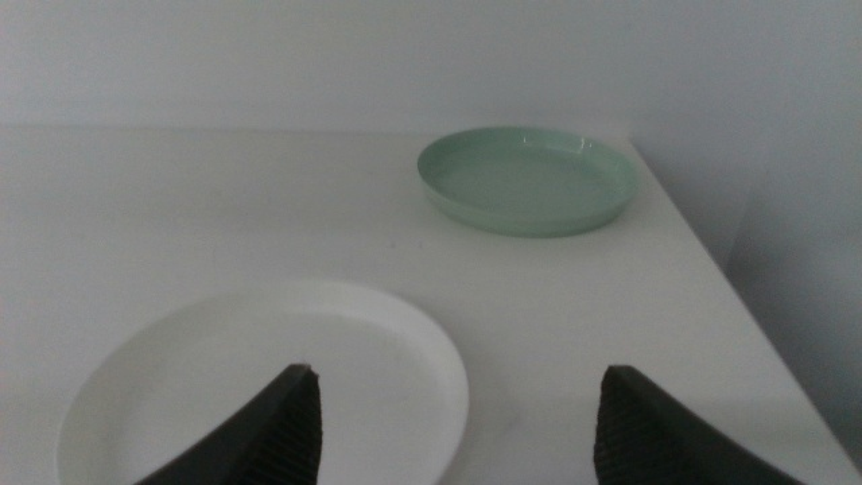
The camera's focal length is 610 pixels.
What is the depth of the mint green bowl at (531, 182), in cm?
50.4
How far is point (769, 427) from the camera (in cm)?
30.3
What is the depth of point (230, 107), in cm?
61.1
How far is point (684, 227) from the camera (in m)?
0.47
